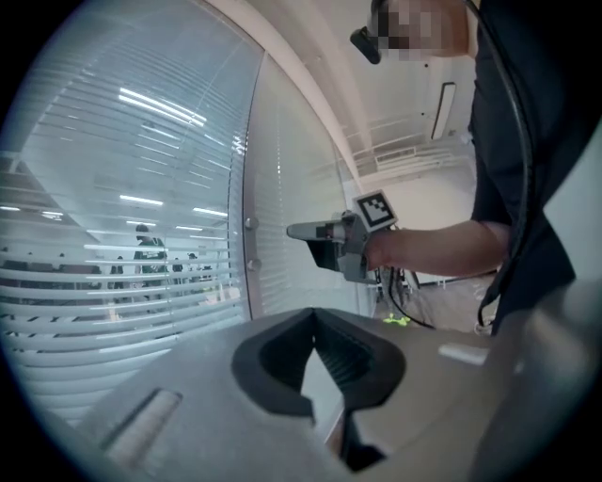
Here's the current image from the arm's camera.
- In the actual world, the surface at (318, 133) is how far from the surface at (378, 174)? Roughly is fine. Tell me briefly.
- Close to 258 cm.
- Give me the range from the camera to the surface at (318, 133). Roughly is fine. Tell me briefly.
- I'd estimate 100 cm.
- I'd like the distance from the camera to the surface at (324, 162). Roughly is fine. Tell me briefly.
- Somewhere near 97 cm.
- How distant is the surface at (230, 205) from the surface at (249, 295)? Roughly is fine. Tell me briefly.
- Close to 21 cm.
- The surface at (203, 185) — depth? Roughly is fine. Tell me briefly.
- The camera is 25 cm from the surface at (203, 185).
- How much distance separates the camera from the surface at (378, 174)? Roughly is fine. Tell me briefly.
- I'd estimate 294 cm.
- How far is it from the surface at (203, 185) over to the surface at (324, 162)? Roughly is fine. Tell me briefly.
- Best guess: 92 cm.
